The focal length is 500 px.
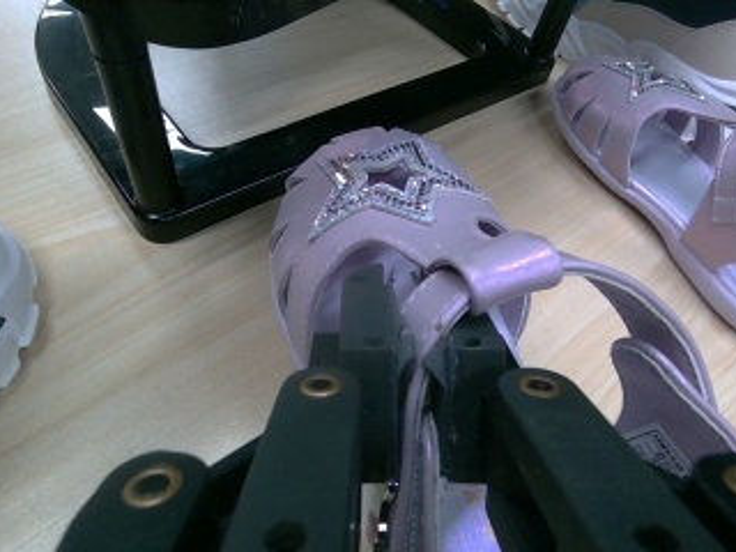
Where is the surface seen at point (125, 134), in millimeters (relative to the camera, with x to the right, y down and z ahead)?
(-82, -48, 166)

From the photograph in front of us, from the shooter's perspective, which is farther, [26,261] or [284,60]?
[284,60]

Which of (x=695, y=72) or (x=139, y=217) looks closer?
(x=139, y=217)

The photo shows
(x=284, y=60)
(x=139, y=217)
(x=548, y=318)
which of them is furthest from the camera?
(x=284, y=60)

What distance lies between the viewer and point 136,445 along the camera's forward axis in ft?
0.519

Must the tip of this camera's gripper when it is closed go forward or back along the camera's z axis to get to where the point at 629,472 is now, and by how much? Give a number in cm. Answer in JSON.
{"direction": "back", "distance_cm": 5.8}

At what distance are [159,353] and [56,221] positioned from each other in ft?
0.252

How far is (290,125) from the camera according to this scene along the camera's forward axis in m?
0.238

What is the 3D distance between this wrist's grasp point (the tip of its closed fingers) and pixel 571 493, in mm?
64

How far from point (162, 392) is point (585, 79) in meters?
0.259

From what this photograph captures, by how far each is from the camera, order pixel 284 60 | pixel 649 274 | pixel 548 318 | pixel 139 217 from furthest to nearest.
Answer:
pixel 284 60 > pixel 649 274 > pixel 548 318 > pixel 139 217

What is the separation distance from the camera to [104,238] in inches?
7.86

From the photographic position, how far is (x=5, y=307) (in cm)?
15.4

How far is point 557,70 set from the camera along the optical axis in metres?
0.333

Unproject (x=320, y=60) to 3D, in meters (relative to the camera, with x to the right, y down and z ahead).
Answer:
(-0.028, -0.128, 0.295)

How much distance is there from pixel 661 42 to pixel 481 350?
0.996ft

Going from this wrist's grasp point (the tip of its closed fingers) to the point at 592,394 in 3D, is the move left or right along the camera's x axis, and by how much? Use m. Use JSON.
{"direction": "right", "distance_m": 0.081}

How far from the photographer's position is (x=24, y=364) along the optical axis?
0.166 m

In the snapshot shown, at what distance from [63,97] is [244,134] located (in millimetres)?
83

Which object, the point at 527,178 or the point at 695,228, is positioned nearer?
the point at 695,228

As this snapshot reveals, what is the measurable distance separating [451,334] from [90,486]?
130 millimetres

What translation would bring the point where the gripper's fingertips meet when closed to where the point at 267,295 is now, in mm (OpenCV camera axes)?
(-46, 0, 84)

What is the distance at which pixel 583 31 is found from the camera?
339mm

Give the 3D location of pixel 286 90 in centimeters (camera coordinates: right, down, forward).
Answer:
(-4.5, -10.2, 27.3)

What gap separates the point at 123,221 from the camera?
0.676 feet

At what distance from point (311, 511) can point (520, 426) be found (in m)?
0.030

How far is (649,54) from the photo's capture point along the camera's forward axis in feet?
0.997
